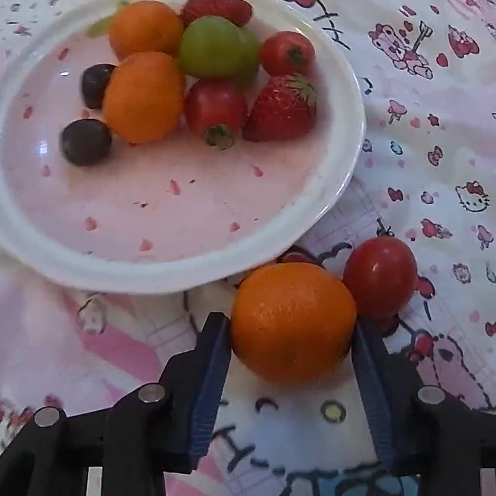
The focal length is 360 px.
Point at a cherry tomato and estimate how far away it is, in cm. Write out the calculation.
Pixel: (380, 276)
Opposite edges: (352, 251), (407, 302)
Apparent span = sqrt((407 - 352)^2 + (302 - 251)^2) = 75 px
Real span: about 3.0 cm
Distance from the camera = focal length * real span / apparent span = 360 * 3.0 / 75 = 14.4 cm
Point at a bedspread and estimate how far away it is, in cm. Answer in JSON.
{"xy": [493, 269], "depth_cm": 16.1}
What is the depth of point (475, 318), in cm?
14.9
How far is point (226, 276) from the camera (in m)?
0.121
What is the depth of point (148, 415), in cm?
6.8
